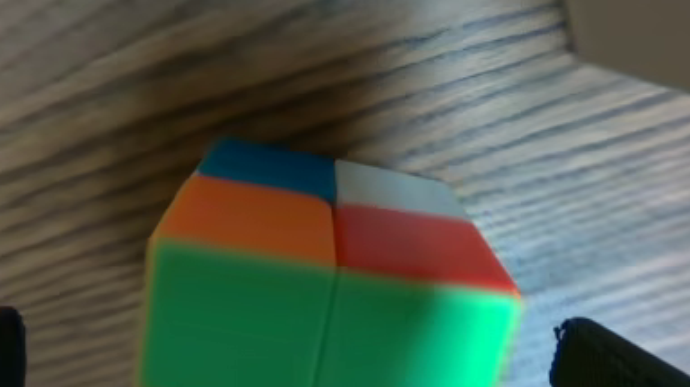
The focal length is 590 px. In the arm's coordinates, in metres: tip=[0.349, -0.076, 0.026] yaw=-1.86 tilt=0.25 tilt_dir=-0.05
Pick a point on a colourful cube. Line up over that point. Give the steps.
Colourful cube: pixel (335, 306)
Going straight down, the gripper lands at: (286, 338)
Offset right in the picture ≈ 0.007 m
Offset up in the picture ≈ 0.015 m
Picture right, in the arm's axes = (cos(yaw), sin(yaw)) = (cos(-1.86), sin(-1.86)) = (-0.285, -0.958)
Picture up, in the arm's axes = (-sin(yaw), cos(yaw)) = (0.958, -0.285)
Move = offset right × picture right + offset up × picture up = 0.007 × (-0.285, -0.958) + 0.015 × (0.958, -0.285) = (0.012, -0.011) m
Target = tip + move = (0.349, -0.076) + (0.012, -0.011) = (0.361, -0.087) m
Length of the move = √(0.012² + (-0.011)²) = 0.016 m
Already lined up (within 0.02 m)? 0.016 < 0.02, so yes
